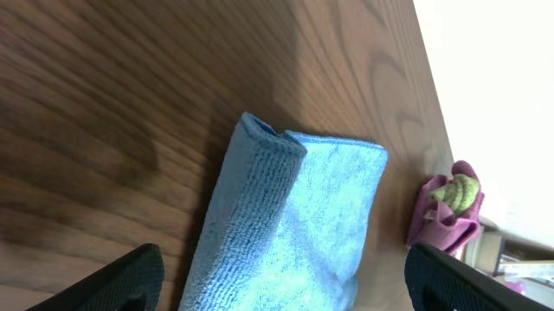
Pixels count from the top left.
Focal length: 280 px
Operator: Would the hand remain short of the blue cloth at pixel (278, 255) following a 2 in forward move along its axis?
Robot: yes
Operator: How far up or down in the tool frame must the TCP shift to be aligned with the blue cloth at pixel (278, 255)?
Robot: down by 2.9 in
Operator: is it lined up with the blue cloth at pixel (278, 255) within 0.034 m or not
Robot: no
